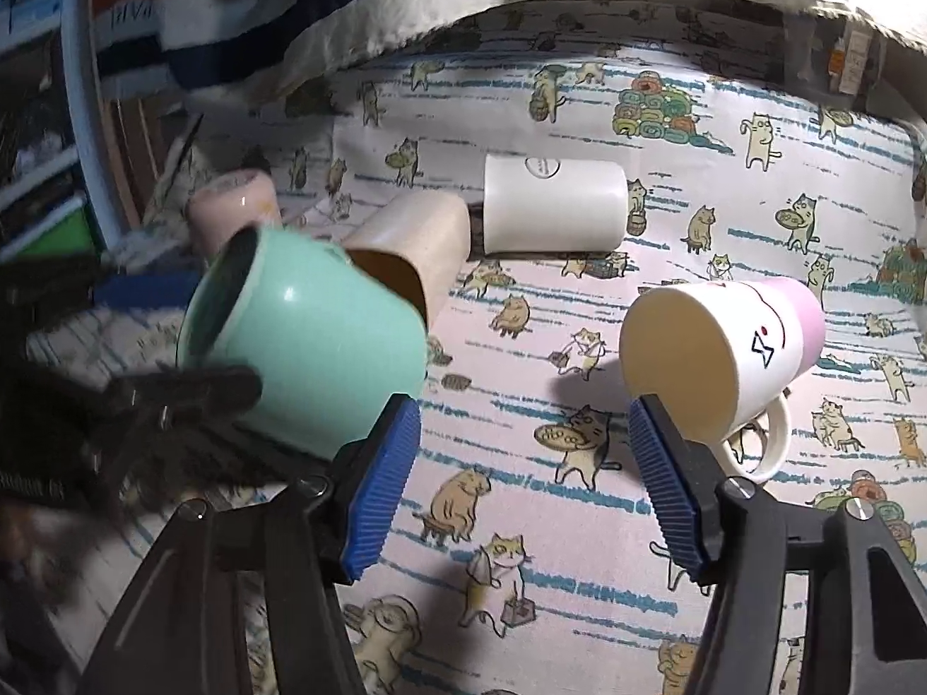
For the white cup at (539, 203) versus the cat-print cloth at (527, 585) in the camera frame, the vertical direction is up.
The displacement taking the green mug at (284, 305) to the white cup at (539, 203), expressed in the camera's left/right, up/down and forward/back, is 9 cm to the right, 7 cm up and 18 cm forward.
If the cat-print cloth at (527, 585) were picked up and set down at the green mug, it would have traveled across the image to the left.
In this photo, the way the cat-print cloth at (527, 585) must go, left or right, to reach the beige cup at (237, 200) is left.
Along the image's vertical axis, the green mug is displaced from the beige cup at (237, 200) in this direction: down.
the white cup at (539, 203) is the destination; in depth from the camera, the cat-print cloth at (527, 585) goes farther
